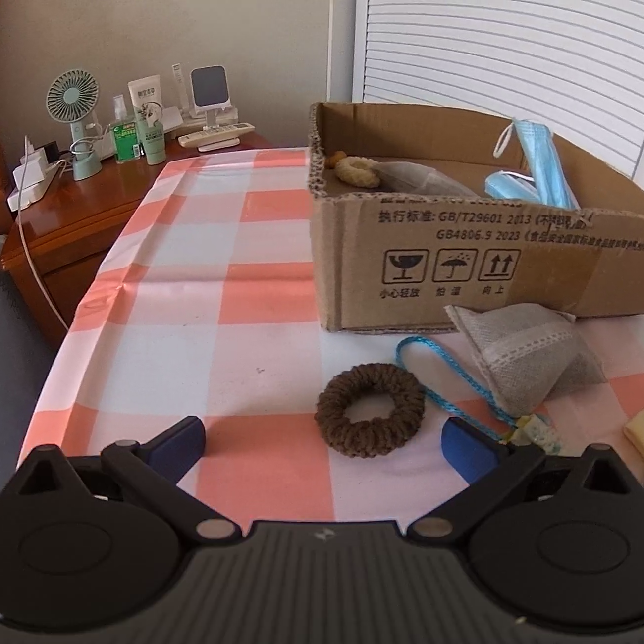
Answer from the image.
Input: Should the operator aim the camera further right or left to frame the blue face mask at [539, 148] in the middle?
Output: right
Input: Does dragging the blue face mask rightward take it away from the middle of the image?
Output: yes
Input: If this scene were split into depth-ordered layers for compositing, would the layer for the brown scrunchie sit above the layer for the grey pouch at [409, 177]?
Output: yes
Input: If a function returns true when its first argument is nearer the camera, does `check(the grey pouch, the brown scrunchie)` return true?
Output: no
